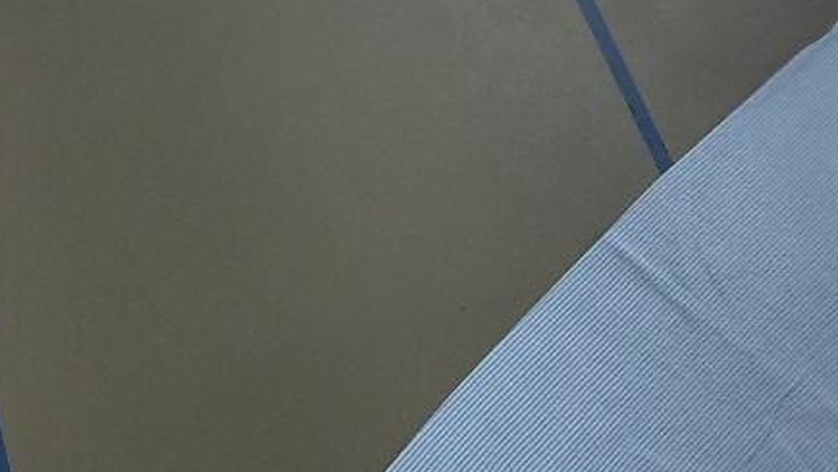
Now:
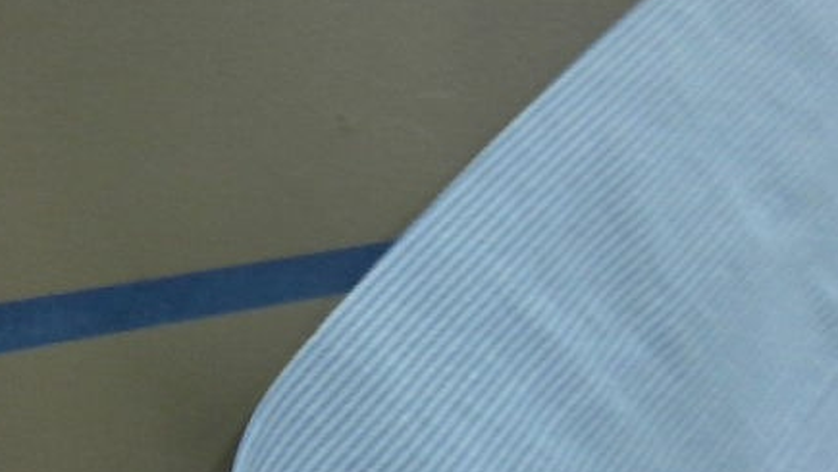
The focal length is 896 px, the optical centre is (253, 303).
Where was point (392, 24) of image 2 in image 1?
[418, 363]
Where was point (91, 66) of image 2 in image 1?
[293, 407]
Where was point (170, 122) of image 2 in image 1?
[328, 424]
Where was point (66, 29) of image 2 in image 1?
[281, 394]
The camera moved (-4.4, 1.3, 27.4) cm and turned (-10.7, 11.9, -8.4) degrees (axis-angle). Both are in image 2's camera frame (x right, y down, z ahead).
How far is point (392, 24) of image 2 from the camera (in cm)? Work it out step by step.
In image 1: (418, 363)
Lens distortion: small
Without the rotation = (418, 363) rotated by (10.7, -11.9, 8.4) degrees = (232, 205)
Shift in y = 205 - 24 = 181 px
Pixels from centre = 205 - 303 = -98 px
Depth = (focal length · move down - pixels from centre · move ahead) / shift = (896 · 1.3 - (-98) · 27.4) / 181 = (1164.8 - (-2685.2)) / 181 = 3850 / 181 = 21.3 cm
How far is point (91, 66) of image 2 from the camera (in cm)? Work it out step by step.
In image 1: (293, 407)
Lens distortion: small
Without the rotation = (293, 407) rotated by (10.7, -11.9, 8.4) degrees = (102, 230)
Shift in y = 230 - 66 = 164 px
Pixels from centre = 230 - 303 = -73 px
Depth = (focal length · move down - pixels from centre · move ahead) / shift = (896 · 1.3 - (-73) · 27.4) / 164 = (1164.8 - (-2000.2)) / 164 = 3165 / 164 = 19.3 cm
